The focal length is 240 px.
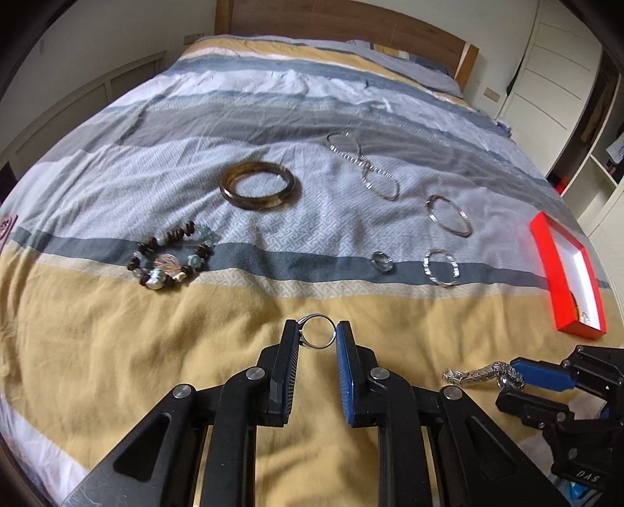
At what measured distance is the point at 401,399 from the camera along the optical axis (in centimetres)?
6.5

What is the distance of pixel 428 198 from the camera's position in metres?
0.270

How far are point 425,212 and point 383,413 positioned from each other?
0.778 ft

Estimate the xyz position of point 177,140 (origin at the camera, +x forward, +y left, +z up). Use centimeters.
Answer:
(26.2, 19.7, 17.5)

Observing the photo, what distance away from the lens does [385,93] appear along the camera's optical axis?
0.618m

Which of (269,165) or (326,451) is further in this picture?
(269,165)

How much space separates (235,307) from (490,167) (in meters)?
0.592

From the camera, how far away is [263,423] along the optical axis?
67 millimetres

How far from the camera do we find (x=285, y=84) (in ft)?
1.589

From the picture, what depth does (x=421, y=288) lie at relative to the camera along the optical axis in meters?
0.192

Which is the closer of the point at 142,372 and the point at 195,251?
the point at 142,372

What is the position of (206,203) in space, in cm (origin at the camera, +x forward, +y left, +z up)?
(20.2, 10.3, 5.7)

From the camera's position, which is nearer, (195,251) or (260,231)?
(195,251)

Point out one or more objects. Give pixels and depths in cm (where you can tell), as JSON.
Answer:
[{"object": "thin silver ring", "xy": [318, 332]}, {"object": "striped bedspread", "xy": [117, 332], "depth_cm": 12.4}]

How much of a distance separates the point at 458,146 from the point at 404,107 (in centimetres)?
21.0

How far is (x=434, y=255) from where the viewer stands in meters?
0.213

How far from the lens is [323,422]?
0.118 meters

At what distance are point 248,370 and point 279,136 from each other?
0.308 m
